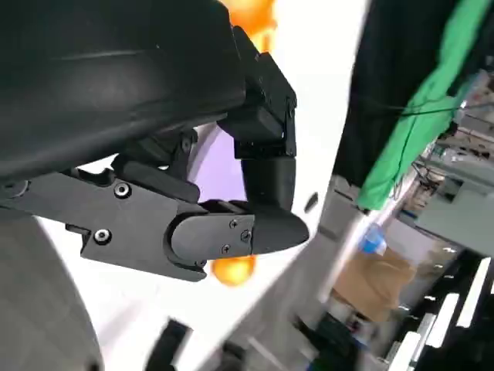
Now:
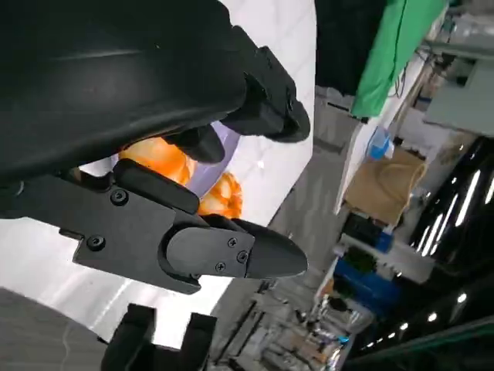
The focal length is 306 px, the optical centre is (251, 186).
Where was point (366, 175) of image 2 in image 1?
[356, 267]
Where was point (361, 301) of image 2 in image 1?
out of view
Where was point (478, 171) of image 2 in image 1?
[456, 294]
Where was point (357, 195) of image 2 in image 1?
[345, 286]
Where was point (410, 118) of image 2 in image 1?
[394, 228]
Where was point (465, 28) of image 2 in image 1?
[452, 155]
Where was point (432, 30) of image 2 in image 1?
[426, 150]
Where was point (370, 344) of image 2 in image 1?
out of view
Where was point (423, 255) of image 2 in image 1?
out of view
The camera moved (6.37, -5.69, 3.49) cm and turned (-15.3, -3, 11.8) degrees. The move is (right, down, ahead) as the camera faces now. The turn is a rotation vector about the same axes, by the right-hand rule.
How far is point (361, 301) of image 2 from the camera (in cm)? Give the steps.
Same point in image 1: out of view, so can't triangulate
Estimated depth: about 563.5 cm
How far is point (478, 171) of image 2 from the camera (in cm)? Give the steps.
Same point in image 1: (456, 294)
Lens distortion: small
Without the rotation = (456, 294) rotated by (15.3, 3, -11.8) degrees = (481, 166)
Disparity in y = 166 - 171 = -5 px, too small to triangulate
Estimated depth: about 468.5 cm
